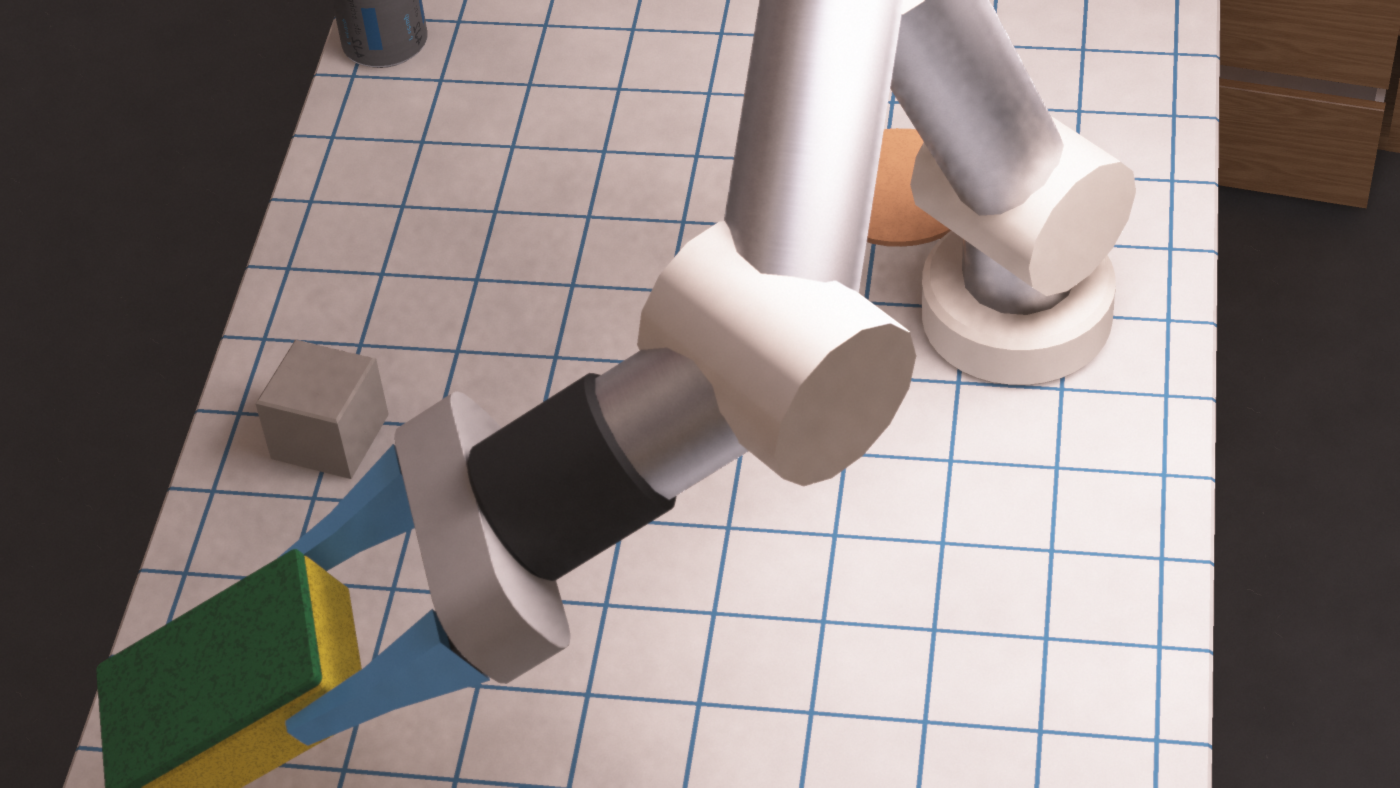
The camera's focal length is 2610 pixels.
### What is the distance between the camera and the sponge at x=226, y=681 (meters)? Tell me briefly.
Maybe 1.11 m.

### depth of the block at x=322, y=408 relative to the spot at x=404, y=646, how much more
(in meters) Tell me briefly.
Close to 0.26 m.

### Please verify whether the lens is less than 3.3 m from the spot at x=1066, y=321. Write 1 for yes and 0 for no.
1

